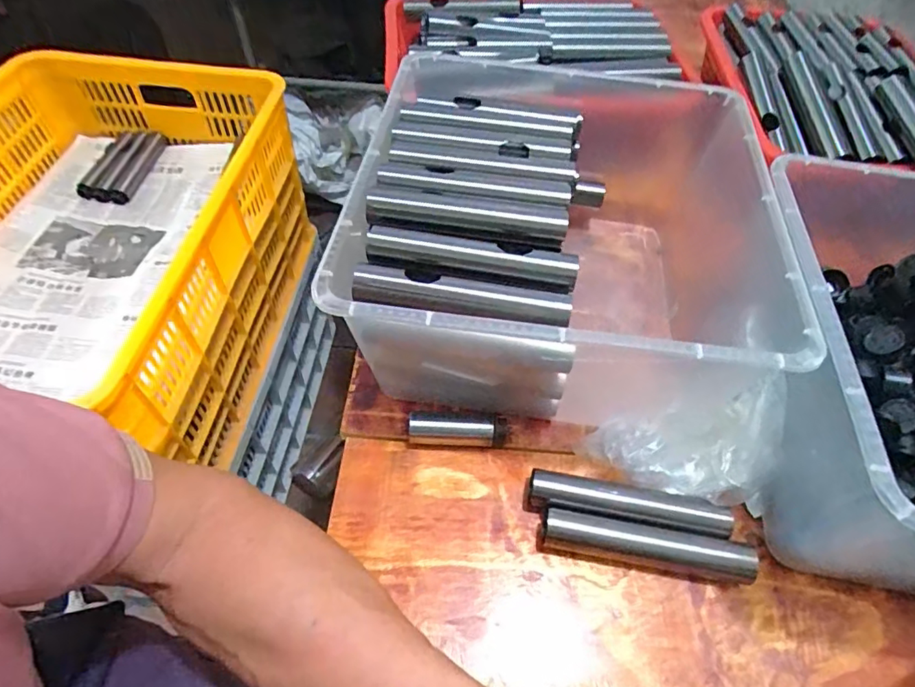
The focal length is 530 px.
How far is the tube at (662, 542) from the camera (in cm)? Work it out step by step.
Endpoints: (540, 527), (758, 567)
Physical span: about 15.2 cm
Span in the image = sqrt((758 - 540)^2 + (567 - 527)^2) = 222 px
Depth = focal length * physical span / span in the image = 530 * 15.2 / 222 = 36.3 cm
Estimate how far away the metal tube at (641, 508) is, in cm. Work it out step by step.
Endpoints: (524, 490), (734, 519)
Physical span: about 15.1 cm
Span in the image = sqrt((734 - 524)^2 + (519 - 490)^2) = 212 px
Depth = focal length * physical span / span in the image = 530 * 15.1 / 212 = 37.8 cm
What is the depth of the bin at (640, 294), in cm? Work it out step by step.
Endpoints: (314, 294), (809, 294)
Physical span: about 43.1 cm
Span in the image = 809 - 314 = 495 px
Depth = focal length * physical span / span in the image = 530 * 43.1 / 495 = 46.1 cm
